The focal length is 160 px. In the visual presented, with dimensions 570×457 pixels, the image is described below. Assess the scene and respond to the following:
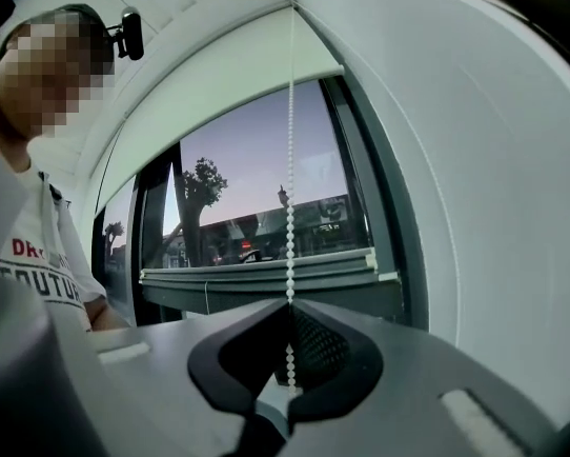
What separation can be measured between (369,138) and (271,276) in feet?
1.12

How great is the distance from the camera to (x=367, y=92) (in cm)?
25.4

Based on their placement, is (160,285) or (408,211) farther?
(160,285)

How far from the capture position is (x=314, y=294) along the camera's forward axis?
0.29 meters

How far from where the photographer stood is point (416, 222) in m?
0.21

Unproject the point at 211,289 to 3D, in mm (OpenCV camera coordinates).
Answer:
(-182, 150, 365)

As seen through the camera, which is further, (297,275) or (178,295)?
(178,295)

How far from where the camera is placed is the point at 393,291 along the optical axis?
0.795ft

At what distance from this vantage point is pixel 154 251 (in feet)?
1.76

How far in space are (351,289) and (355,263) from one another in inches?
1.90

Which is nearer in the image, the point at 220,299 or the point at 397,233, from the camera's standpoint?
the point at 397,233

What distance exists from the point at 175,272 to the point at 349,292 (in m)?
0.49

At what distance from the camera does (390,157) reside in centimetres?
23.4

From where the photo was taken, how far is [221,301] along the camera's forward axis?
361 millimetres

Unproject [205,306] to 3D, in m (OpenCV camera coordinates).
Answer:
(-0.212, 0.209, 0.378)

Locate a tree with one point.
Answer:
[201, 182]

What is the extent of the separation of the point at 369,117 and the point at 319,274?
0.33 metres

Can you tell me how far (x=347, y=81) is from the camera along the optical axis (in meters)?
0.28
